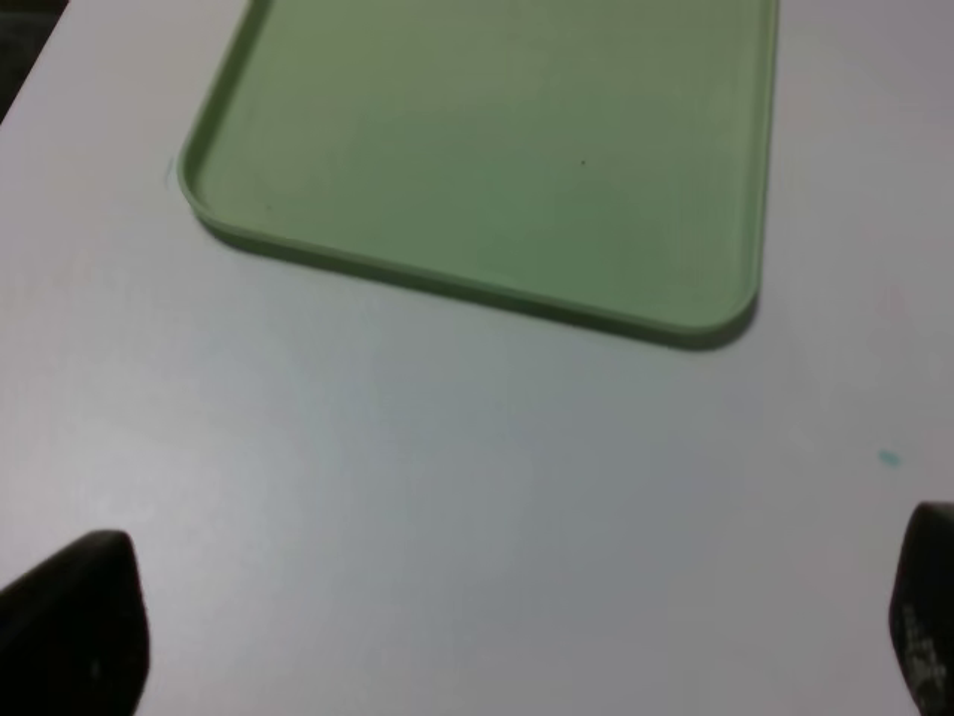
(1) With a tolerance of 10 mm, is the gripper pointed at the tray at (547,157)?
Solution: no
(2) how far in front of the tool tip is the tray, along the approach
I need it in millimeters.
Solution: 356 mm
